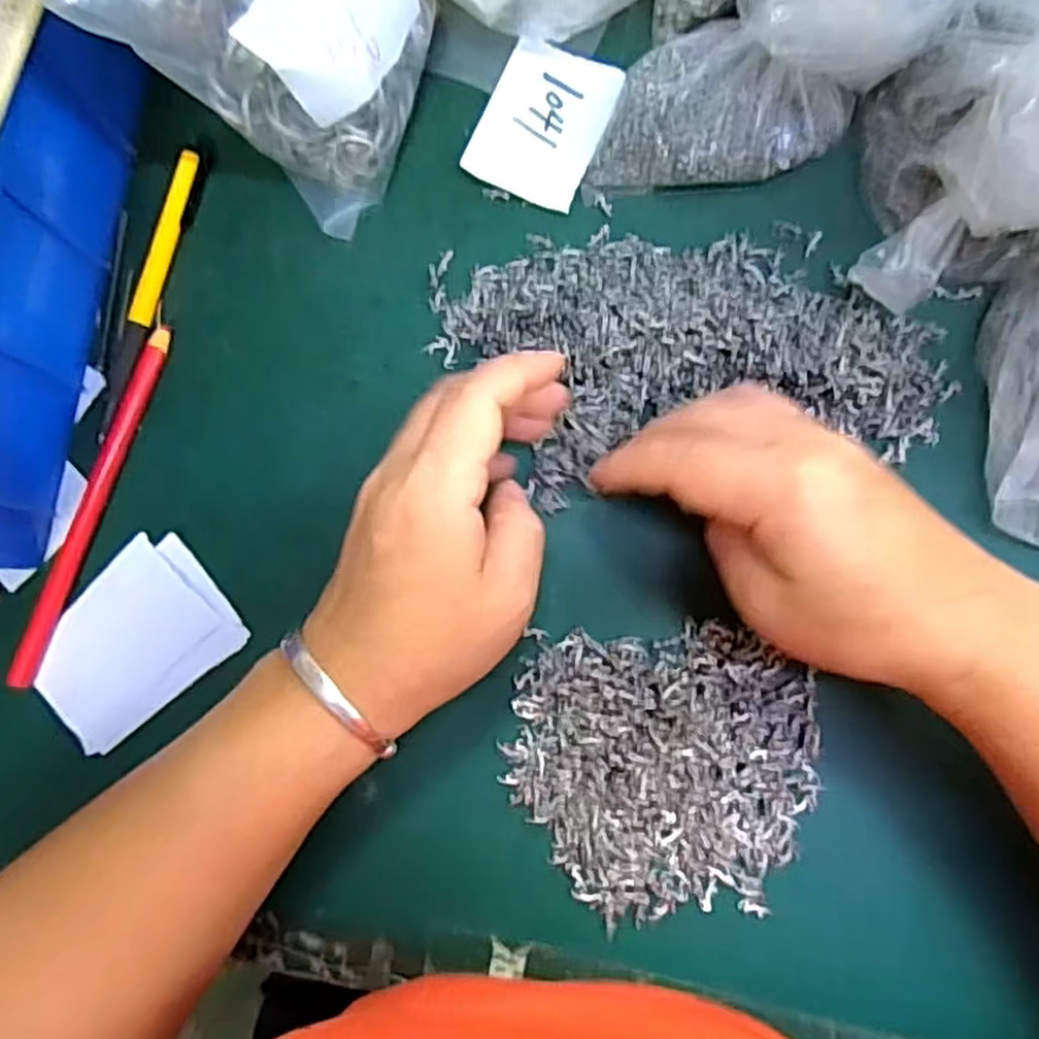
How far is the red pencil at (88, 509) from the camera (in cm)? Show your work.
Opposite edges: (166, 324), (15, 689)
Real span parallel to the image plane ≈ 16.4 cm
Span in the image = √((166 - 15)² + (689 - 324)²) = 395 px
Focal length ≈ 780 px
Depth = focal length × real span / span in the image = 780 × 16.4 / 395 = 32.4 cm
